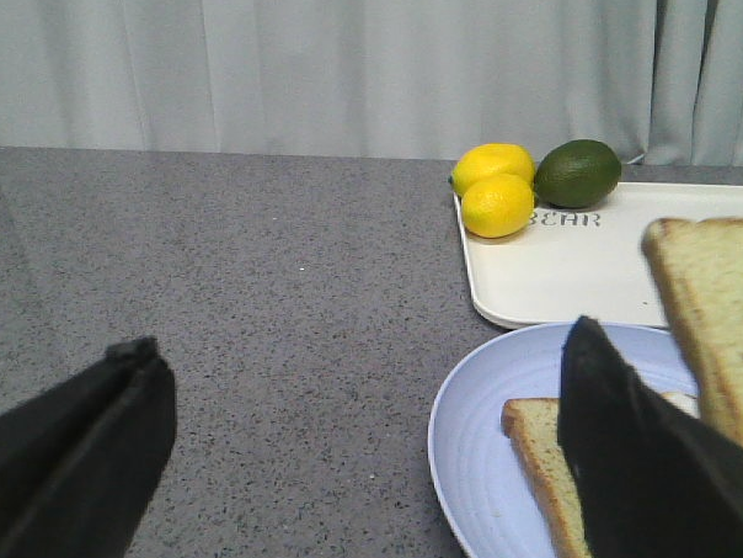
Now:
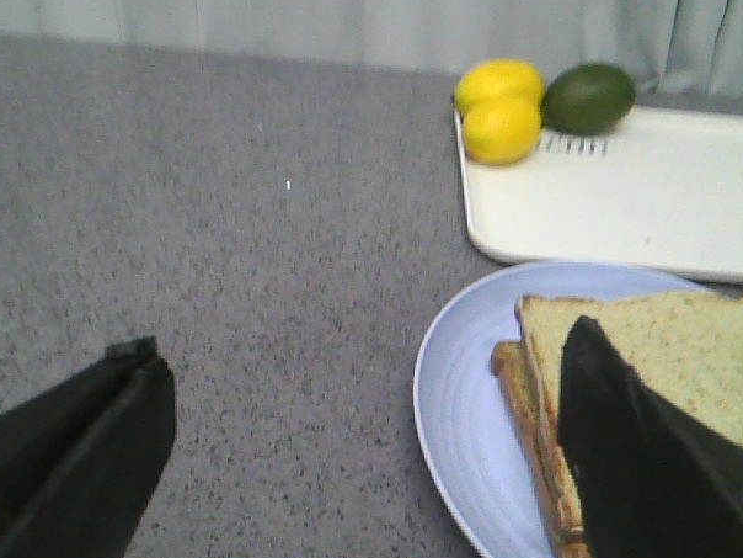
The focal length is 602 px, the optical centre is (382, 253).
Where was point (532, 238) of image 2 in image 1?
[534, 305]
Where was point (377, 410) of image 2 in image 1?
[395, 474]
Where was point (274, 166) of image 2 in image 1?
[289, 253]
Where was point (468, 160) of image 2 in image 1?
[468, 236]
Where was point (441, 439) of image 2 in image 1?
[457, 496]
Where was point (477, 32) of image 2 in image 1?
[470, 122]
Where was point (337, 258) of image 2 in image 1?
[351, 332]
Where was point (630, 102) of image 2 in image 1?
[617, 174]
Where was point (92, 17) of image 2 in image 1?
[118, 131]
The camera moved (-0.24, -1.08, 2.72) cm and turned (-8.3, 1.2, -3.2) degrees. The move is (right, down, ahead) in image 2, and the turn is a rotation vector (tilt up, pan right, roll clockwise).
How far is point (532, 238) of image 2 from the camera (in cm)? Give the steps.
In image 1: (534, 305)
Lens distortion: small
With the camera's turn undone = (534, 305) rotated by (8.3, -1.2, 3.2) degrees = (520, 226)
Disparity in x = 520 − 532 = -12 px
Pixels from centre = 520 − 382 = 138 px
Depth = (focal length × move right − pixels from centre × move ahead) ÷ disparity = (602 × (-0.24) − 138 × 2.72) ÷ (-12) = (-144.48 − 375.36) ÷ (-12) = -519.84 ÷ (-12) = 43.3 cm
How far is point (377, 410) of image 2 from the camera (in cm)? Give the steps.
In image 1: (395, 474)
Lens distortion: small
With the camera's turn undone = (395, 474) rotated by (8.3, -1.2, 3.2) degrees = (373, 379)
Disparity in y = 379 − 410 = -31 px
Pixels from centre = 379 − 253 = 126 px
Depth = (focal length × move down − pixels from centre × move ahead) ÷ disparity = (602 × (-1.08) − 126 × 2.72) ÷ (-31) = (-650.16 − 342.72) ÷ (-31) = -992.88 ÷ (-31) = 32.0 cm
